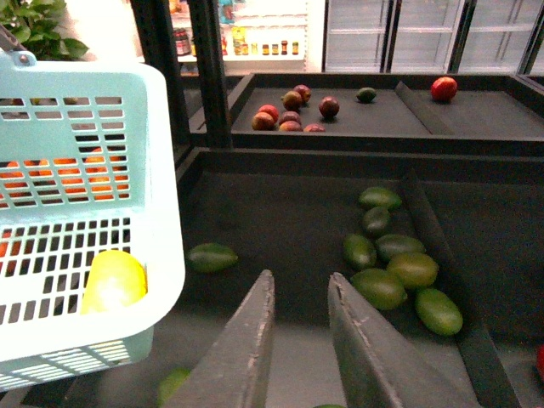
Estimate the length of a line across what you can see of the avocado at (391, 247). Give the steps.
True span ≈ 8.4 cm
Endpoints: (376, 251), (418, 240)
Span in the image = sqrt((418 - 376)^2 + (251 - 240)^2) = 43 px
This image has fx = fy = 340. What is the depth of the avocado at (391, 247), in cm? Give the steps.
Depth = focal length * true span / span in the image = 340 * 8.4 / 43 = 66.4 cm
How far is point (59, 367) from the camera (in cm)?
27.7
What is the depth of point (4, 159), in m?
0.369
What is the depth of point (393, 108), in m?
1.332
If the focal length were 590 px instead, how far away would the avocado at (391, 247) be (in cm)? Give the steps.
Depth = focal length * true span / span in the image = 590 * 8.4 / 43 = 115.3 cm
